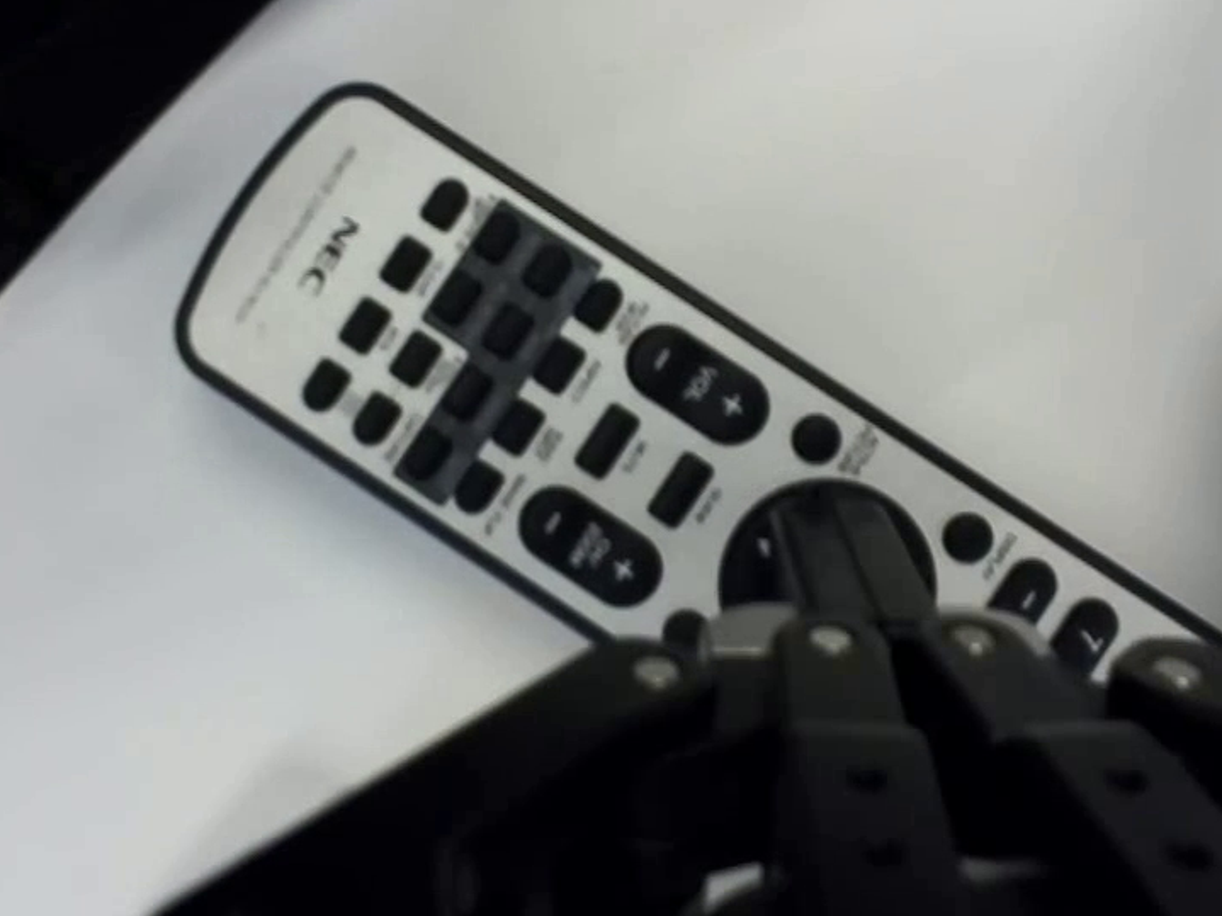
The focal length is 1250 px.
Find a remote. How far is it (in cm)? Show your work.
Location: (570, 420)
Endpoints: (579, 627), (766, 340)
Span in the image = √((766 - 579)² + (627 - 340)²) = 343 px
Physical span ≈ 5.2 cm
Distance from the camera = focal length · physical span / span in the image = 1250 · 5.2 / 343 = 19.0 cm
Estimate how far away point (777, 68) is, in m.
0.198
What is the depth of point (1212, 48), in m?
0.196
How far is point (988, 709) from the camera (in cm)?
11.5
